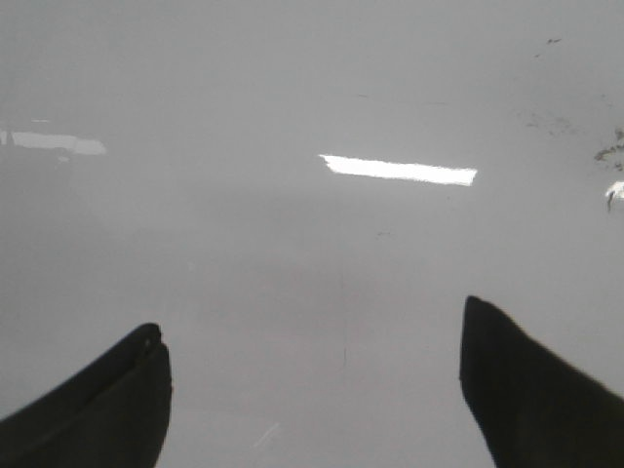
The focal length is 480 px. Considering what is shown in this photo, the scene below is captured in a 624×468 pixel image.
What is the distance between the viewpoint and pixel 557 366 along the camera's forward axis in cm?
8.7

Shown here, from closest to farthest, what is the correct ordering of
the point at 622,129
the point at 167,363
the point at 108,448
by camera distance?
the point at 108,448
the point at 167,363
the point at 622,129

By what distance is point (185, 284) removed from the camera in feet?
1.19

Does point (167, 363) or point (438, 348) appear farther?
point (438, 348)

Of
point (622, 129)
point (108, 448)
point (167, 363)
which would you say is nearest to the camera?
point (108, 448)

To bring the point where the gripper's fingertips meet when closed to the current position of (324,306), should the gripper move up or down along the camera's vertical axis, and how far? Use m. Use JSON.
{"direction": "down", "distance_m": 0.030}

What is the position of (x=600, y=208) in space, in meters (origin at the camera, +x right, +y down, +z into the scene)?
(0.206, -0.010, 0.342)

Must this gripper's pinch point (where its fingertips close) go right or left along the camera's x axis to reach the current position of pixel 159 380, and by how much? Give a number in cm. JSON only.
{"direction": "left", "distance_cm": 3.6}

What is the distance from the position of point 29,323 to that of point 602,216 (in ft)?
1.41

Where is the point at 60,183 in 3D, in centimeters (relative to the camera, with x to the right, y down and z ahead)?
(-19.2, -3.0, 37.4)

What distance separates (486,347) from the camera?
0.333 feet

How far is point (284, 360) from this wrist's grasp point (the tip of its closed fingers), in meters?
0.25

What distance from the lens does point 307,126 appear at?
1.174ft

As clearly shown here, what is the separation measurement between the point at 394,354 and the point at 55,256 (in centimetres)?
26.8

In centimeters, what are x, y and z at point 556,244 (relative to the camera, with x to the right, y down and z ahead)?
(17.5, 1.5, 34.3)

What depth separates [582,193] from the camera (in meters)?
0.34

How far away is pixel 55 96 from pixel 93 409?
35.7 centimetres

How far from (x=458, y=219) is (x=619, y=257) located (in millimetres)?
113

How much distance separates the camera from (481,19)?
349 millimetres

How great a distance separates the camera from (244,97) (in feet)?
1.19

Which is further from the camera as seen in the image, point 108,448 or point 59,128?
point 59,128

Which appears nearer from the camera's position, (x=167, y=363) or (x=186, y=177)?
(x=167, y=363)

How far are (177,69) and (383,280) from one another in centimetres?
22.0

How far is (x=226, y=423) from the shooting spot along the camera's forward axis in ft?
1.16

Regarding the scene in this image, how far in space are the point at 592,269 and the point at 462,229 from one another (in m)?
0.09

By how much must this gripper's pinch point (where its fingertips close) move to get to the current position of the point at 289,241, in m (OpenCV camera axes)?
(-0.018, -0.018, 0.241)

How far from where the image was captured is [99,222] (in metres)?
0.37
